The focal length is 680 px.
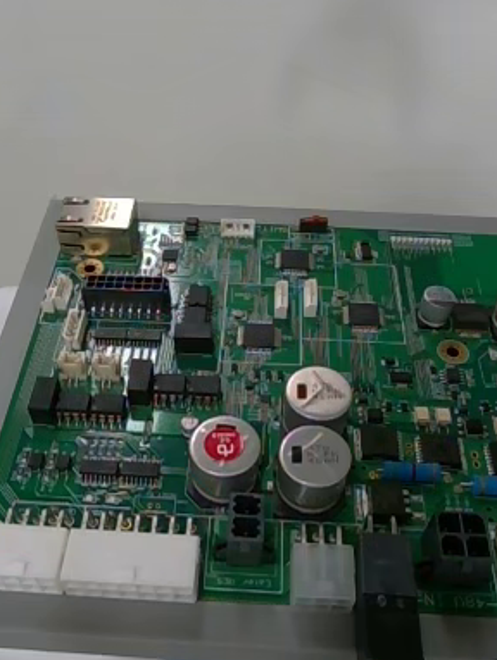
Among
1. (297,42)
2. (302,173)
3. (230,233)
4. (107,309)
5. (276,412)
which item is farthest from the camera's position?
(297,42)

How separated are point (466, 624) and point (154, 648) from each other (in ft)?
0.24

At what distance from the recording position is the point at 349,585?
0.15 m

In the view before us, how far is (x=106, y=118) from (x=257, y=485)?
0.49 meters

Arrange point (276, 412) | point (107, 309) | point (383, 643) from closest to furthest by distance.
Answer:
point (383, 643) < point (276, 412) < point (107, 309)

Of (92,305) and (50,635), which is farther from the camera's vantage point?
(92,305)

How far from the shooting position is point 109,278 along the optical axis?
21.8cm

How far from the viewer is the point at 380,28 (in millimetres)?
718

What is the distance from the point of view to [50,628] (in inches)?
5.90

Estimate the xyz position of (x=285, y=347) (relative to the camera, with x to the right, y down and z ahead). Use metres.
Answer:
(0.011, 0.006, 0.211)

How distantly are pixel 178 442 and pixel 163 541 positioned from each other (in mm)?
36

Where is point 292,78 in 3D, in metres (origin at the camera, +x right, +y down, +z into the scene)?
(0.040, -0.232, 0.643)

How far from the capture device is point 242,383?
201 mm

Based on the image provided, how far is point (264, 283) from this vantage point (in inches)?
9.04

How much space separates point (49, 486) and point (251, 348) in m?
0.07

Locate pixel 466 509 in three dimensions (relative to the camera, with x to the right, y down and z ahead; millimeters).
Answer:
(56, 46, 172)

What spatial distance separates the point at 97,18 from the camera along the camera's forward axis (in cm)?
72.8

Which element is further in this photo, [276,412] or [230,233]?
[230,233]

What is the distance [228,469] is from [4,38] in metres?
0.67

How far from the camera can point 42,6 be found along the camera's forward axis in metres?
0.75

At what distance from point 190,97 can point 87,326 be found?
1.492 ft

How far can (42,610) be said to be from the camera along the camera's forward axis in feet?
0.50

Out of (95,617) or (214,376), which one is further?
(214,376)
